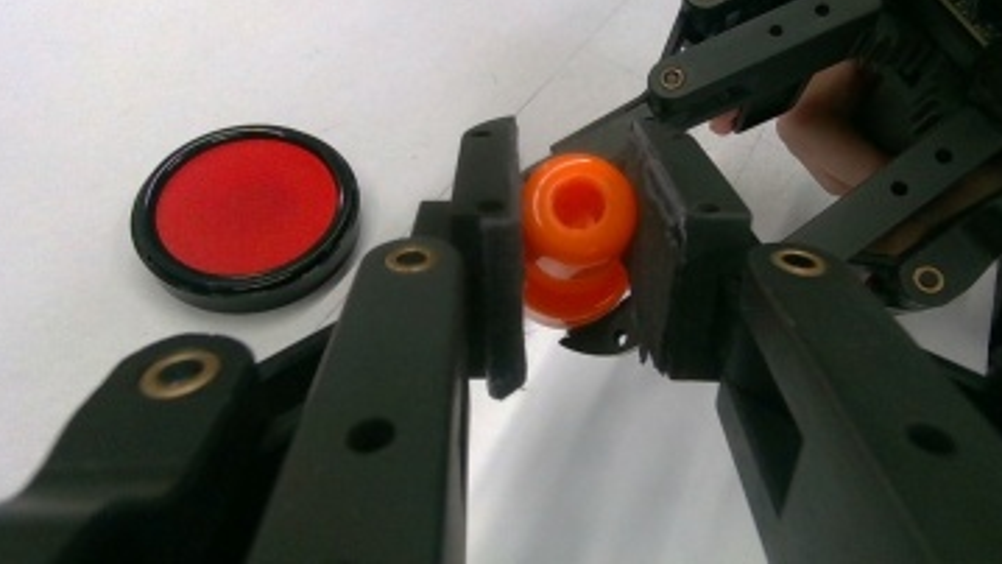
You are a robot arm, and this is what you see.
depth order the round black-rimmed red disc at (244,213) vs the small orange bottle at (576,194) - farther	round black-rimmed red disc
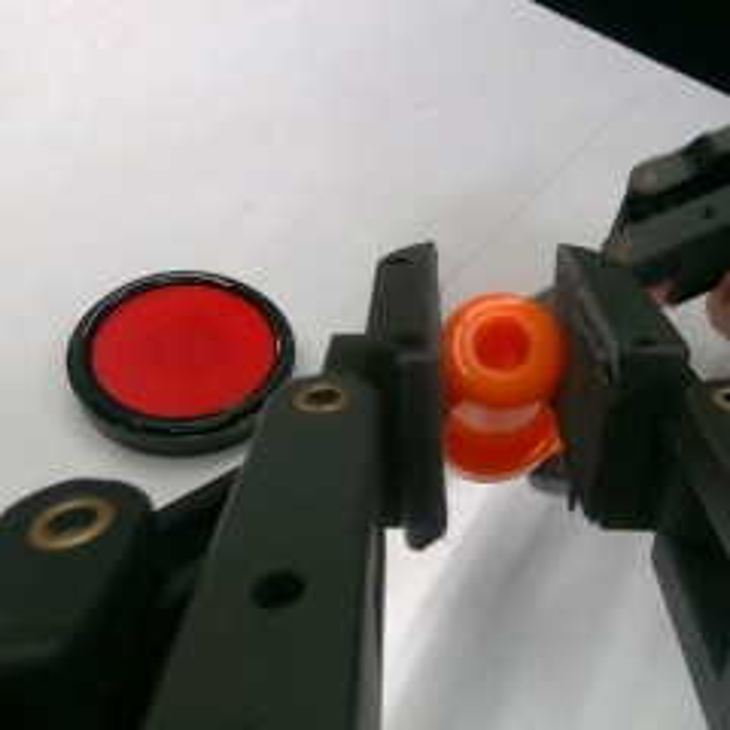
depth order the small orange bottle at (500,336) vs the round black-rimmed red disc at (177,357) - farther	round black-rimmed red disc
